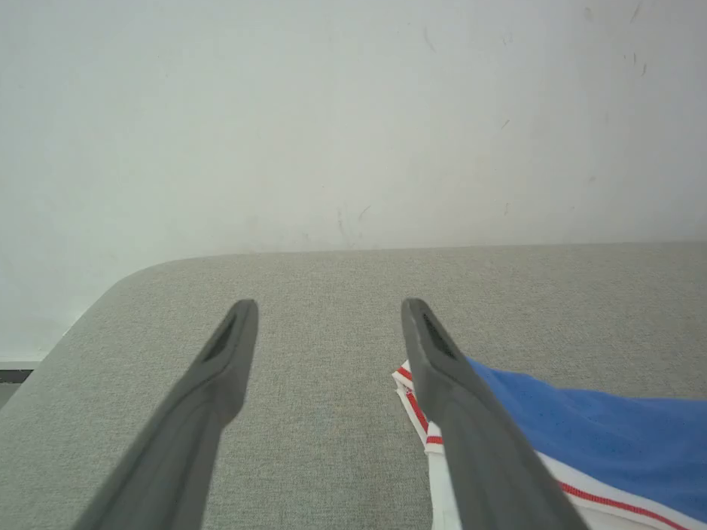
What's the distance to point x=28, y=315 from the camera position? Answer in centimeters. 72.9 centimeters
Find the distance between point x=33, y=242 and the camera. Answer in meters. 0.628 meters
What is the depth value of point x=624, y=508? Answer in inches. 7.3 inches
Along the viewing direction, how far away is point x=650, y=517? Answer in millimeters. 179 millimeters
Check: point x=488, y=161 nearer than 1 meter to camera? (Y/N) Y
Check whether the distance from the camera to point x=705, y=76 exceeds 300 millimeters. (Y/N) Y
